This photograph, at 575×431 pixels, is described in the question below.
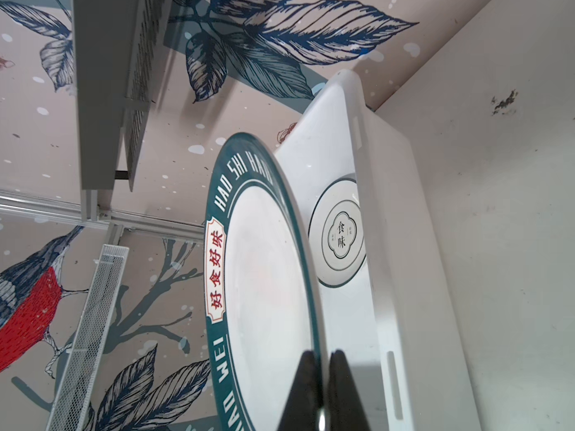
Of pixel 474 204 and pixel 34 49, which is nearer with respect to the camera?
pixel 474 204

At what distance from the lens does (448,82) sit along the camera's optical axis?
0.353 m

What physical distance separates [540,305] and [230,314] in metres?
0.267

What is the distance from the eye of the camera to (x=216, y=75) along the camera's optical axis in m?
0.466

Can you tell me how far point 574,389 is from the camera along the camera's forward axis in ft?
0.652

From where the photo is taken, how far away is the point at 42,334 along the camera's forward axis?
70.2 cm

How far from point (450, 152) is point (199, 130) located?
0.456 meters

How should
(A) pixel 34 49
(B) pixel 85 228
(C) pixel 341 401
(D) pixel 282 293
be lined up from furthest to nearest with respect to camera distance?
(B) pixel 85 228 → (A) pixel 34 49 → (D) pixel 282 293 → (C) pixel 341 401

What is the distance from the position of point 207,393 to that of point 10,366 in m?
0.410

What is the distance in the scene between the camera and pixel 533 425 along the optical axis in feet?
0.716

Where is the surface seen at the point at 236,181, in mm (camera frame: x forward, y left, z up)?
(171, 29, 19)

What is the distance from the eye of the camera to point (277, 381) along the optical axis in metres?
0.159

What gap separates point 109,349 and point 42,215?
350mm

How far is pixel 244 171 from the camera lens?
0.158 m

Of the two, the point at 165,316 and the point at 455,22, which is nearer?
the point at 455,22

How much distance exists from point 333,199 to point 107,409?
0.682 meters

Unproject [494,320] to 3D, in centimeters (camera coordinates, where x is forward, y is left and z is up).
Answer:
(25.7, -20.6, -9.8)

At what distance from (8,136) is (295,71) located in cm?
55.7

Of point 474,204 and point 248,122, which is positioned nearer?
point 474,204

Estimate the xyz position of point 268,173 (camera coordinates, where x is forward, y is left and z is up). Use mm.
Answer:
(129, 8, 18)

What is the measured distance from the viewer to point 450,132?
0.338 m

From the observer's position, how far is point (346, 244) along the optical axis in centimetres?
45.5

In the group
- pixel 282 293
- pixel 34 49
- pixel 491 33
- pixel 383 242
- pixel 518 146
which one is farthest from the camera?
pixel 34 49
